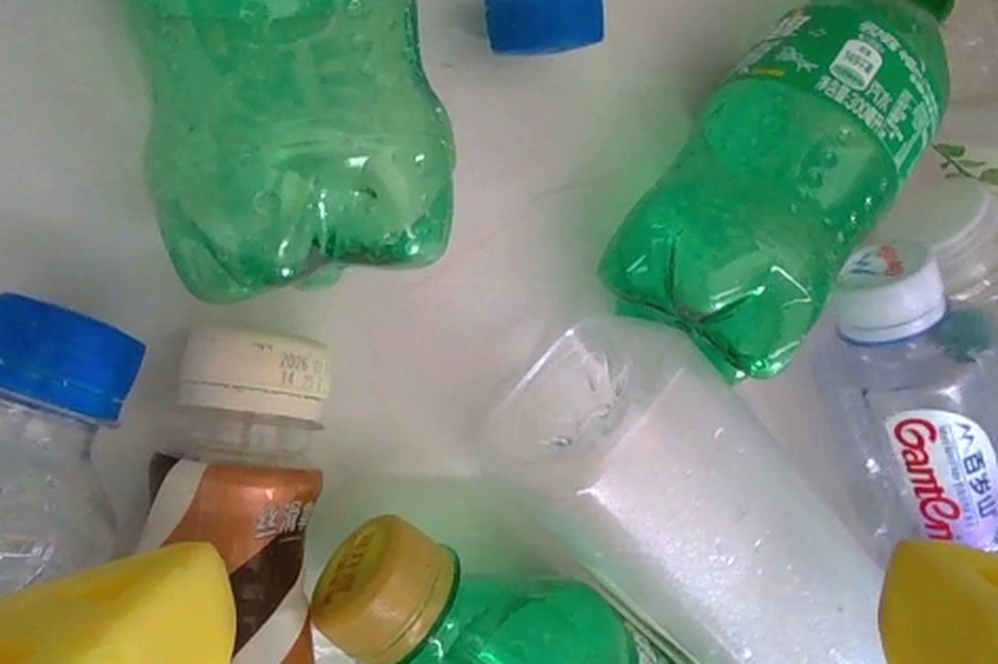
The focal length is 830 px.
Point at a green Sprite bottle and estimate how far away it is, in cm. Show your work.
Position in the image: (731, 251)
Edges: (729, 81), (897, 190)
Size in pixels = sqrt((897 - 729)^2 + (190 - 81)^2) = 200 px
Actual size ≈ 5.4 cm
Distance from the camera = focal length * actual size / size in pixels = 830 * 5.4 / 200 = 22.4 cm
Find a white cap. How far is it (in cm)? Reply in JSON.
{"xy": [889, 287], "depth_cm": 24.8}
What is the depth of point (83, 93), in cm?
18.4
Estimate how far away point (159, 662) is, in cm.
7.9
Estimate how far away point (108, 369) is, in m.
0.162
